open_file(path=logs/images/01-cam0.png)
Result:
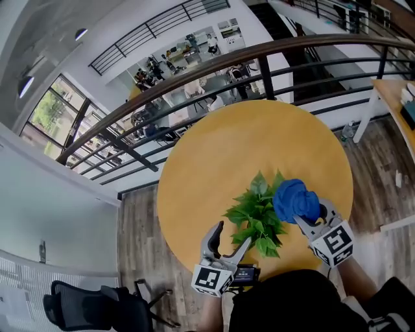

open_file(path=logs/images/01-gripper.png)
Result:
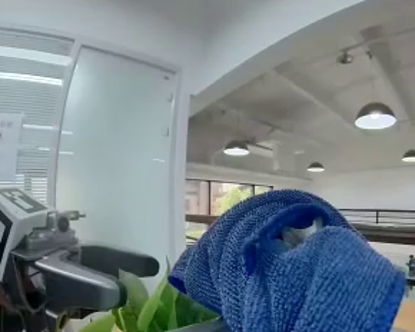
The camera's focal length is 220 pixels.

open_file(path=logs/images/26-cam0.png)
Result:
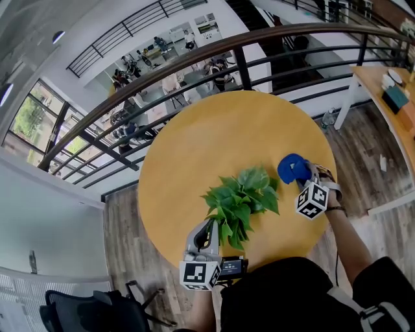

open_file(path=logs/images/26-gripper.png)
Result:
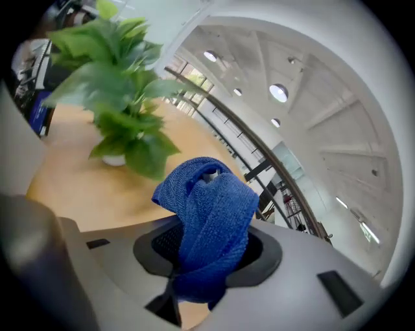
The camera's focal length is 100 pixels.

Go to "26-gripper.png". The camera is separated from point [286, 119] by 4.4 m.
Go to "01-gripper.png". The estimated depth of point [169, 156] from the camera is 2.1 m.
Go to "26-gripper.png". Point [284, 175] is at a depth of 0.6 m.
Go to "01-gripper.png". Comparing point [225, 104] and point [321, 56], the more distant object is point [225, 104].
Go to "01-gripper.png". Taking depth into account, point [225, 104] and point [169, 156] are 3.3 m apart.
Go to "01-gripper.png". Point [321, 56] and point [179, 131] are 2.8 m apart.
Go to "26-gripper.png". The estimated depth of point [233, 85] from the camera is 4.5 m.
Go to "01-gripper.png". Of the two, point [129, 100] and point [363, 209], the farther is point [363, 209].
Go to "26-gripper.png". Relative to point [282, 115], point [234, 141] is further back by 2.1 m.
